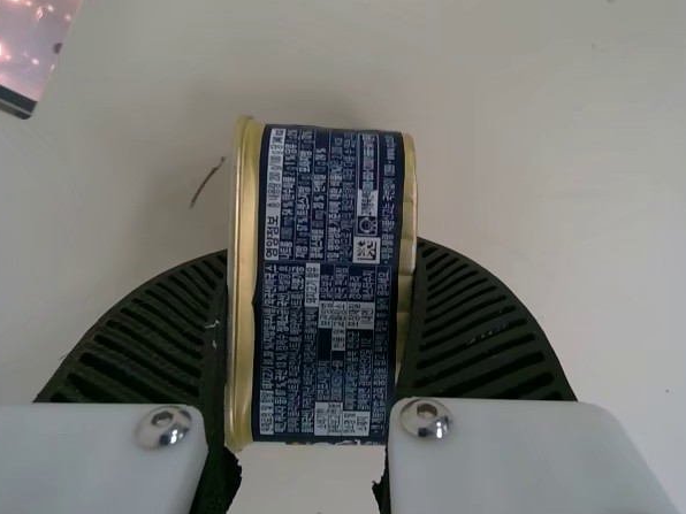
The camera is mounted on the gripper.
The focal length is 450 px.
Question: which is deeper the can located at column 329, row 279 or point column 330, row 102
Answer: Point column 330, row 102.

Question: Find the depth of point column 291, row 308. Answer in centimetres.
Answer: 11.2 cm.

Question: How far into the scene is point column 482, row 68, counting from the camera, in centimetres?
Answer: 18.4 cm.

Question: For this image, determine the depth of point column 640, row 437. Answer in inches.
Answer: 7.8 in.

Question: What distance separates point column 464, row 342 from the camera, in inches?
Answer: 3.6 in.

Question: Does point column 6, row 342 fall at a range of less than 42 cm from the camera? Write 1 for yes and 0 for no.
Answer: 1

